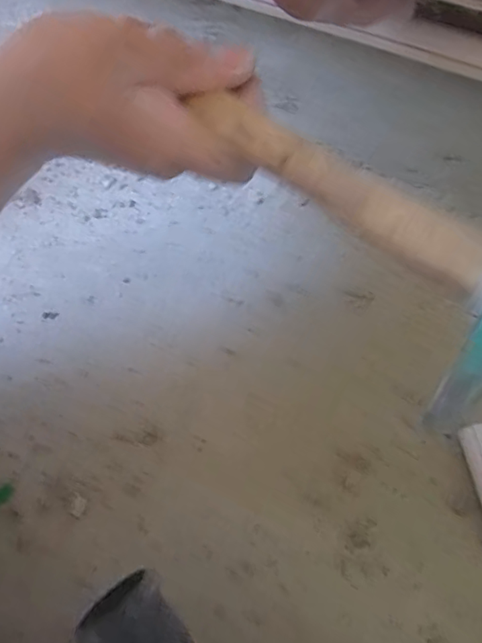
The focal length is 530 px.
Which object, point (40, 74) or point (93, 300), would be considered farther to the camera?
point (93, 300)

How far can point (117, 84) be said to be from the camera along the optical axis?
0.242m

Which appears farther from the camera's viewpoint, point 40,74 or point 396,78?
point 396,78

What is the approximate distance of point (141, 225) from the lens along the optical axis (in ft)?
1.498

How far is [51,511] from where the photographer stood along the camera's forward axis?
0.352 m

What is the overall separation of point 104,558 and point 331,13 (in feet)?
1.102

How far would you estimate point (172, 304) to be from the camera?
0.424 metres

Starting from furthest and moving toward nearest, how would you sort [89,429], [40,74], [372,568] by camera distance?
[89,429]
[372,568]
[40,74]

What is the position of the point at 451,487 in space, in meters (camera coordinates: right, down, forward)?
(0.137, 0.108, 0.350)

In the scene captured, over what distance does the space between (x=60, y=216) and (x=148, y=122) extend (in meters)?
0.245

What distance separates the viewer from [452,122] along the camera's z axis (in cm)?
34.2

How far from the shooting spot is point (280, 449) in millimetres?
370

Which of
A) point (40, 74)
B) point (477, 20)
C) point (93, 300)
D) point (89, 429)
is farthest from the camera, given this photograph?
point (93, 300)

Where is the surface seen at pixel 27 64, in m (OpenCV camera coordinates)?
(-0.101, -0.122, 0.248)

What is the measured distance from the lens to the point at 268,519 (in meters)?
0.349

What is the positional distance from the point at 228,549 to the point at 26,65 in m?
0.298

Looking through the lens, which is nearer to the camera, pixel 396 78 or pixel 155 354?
pixel 396 78

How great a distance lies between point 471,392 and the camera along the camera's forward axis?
0.163m

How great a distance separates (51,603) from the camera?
0.325 m

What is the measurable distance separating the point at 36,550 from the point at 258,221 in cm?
29.2

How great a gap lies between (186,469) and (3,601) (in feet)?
0.441

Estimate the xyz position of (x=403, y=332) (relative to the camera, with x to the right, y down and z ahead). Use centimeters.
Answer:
(12.2, 0.8, 40.1)

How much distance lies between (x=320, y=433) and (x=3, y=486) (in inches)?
8.64
